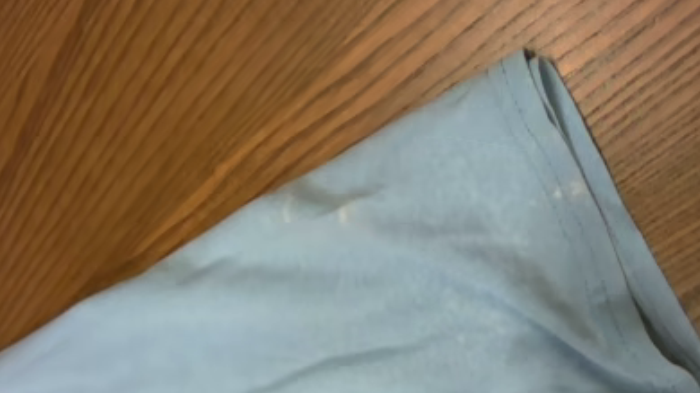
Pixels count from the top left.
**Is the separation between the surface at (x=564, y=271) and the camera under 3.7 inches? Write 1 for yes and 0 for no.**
0

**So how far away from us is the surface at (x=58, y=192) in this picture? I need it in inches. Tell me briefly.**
Roughly 14.0 inches from the viewpoint.

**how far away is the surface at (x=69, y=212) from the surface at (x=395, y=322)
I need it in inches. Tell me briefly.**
About 8.2 inches.

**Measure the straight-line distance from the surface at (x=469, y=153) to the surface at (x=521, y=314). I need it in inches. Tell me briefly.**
~2.8 inches

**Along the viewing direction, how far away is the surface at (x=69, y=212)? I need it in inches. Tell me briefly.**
13.9 inches from the camera.

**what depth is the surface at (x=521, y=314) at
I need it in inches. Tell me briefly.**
The depth is 9.3 inches.

